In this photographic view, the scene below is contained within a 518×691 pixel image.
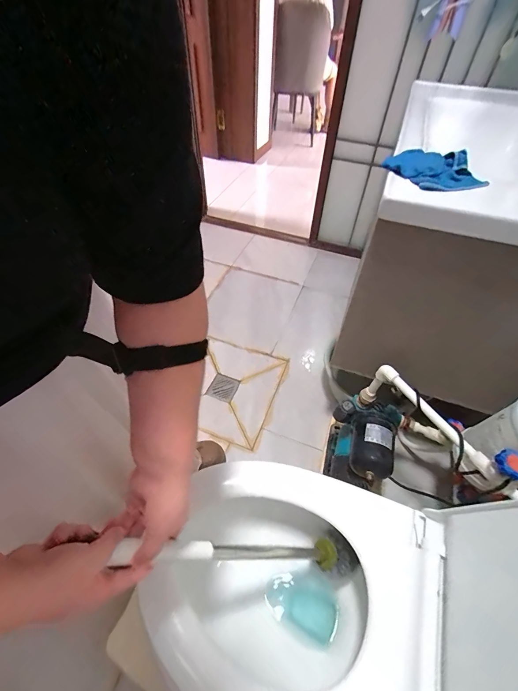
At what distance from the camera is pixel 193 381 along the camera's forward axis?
305 millimetres

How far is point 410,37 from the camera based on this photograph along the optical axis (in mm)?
1037

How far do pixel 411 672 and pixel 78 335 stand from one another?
61.5 cm

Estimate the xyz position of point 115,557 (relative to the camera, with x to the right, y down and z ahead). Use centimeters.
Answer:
(-15.1, 22.3, 32.7)

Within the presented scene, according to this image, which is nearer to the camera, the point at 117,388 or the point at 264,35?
the point at 117,388

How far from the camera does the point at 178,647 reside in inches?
17.33

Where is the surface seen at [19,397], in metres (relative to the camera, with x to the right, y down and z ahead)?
(-0.292, 0.064, 0.379)

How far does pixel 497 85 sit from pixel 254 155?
179.6 cm

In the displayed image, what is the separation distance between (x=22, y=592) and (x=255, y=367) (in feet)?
3.559

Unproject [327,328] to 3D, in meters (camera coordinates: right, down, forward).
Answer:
(0.332, -0.084, 1.504)

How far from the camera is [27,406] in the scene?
0.395 m

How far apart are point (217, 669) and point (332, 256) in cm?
169.3

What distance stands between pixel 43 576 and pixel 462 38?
1.711 meters

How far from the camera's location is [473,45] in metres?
1.027

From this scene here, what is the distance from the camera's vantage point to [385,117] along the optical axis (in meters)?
1.208

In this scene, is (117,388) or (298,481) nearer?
(117,388)

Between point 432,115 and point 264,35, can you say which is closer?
point 432,115

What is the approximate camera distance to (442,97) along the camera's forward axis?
3.657ft

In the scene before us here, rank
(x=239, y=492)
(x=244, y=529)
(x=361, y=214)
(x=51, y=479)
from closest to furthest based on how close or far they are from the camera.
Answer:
(x=51, y=479)
(x=239, y=492)
(x=244, y=529)
(x=361, y=214)

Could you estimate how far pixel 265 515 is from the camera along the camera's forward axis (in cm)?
65.4

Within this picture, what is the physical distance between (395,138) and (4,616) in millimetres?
1558

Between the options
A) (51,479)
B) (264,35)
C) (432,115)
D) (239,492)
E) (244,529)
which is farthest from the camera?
(264,35)

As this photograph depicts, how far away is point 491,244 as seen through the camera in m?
0.500
